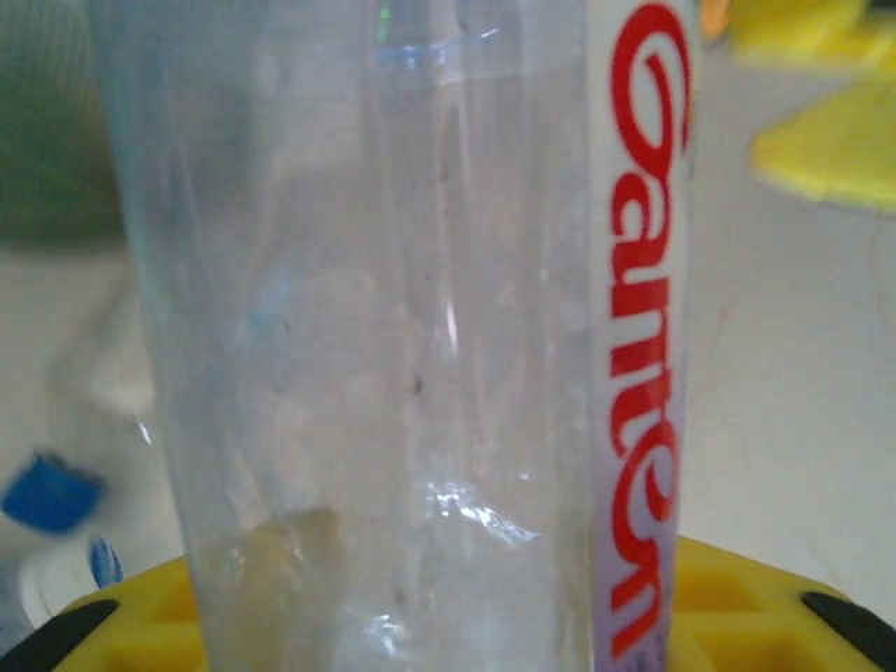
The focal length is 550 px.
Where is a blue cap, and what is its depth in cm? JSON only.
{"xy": [51, 497], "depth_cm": 20.4}
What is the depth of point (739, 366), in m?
0.303
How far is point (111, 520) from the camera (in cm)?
24.0
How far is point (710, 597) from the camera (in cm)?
7.0
